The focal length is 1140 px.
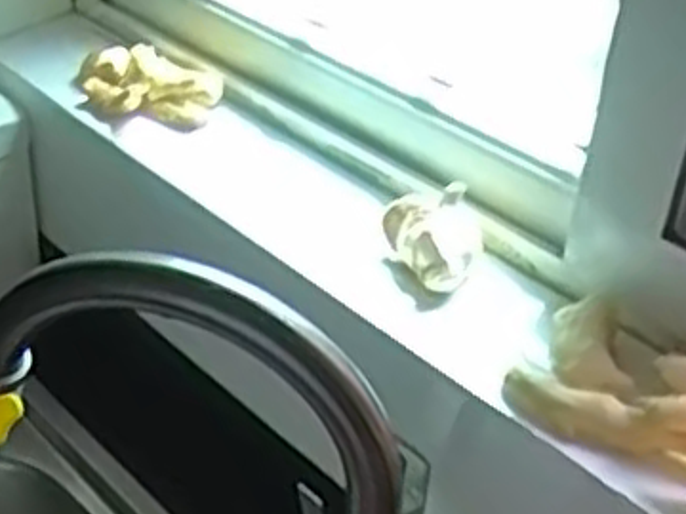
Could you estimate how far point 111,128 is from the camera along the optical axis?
2.630ft

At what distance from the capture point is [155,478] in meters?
0.879

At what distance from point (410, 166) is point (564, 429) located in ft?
0.736

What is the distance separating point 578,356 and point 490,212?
106 millimetres

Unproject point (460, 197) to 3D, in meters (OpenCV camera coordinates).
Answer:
(0.064, -0.034, 0.660)

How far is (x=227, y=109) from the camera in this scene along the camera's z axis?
808mm

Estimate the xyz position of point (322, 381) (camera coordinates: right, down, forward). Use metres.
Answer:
(-0.009, 0.053, 0.494)

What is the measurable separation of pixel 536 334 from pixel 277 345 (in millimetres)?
228

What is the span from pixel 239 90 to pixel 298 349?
38.1cm

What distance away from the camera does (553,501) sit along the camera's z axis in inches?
27.36

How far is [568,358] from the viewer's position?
0.602 m

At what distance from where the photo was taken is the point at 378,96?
0.737 m

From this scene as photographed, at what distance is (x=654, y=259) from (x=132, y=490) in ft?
1.335

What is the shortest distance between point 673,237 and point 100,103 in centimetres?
41.1

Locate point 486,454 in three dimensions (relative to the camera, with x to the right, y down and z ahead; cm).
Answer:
(8.3, 11.6, 70.2)

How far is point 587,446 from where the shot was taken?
57.2 centimetres

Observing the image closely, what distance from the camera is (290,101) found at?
31.73 inches

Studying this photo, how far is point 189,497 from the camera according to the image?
0.895 metres
